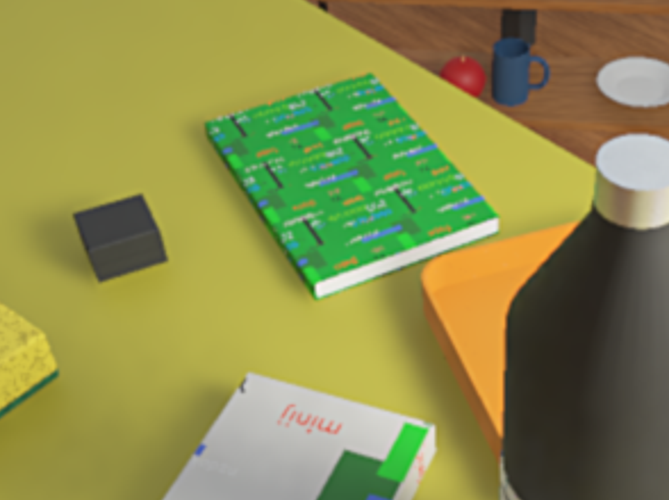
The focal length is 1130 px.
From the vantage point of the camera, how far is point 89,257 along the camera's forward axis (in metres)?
0.80

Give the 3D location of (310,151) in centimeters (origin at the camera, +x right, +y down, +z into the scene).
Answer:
(-1.7, -7.5, 88.3)

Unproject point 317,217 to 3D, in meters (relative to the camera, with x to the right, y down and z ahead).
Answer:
(-0.012, -0.023, 0.824)

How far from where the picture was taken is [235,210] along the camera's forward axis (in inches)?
33.94

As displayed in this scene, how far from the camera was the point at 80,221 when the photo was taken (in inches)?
32.13

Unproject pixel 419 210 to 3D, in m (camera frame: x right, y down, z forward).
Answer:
(0.062, -0.029, 0.821)

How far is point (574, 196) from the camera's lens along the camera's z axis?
84.3 cm

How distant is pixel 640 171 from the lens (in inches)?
14.33

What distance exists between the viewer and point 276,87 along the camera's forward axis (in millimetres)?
980

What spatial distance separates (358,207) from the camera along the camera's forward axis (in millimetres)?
828

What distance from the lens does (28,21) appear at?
1.09 metres

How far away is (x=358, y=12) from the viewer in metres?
2.32
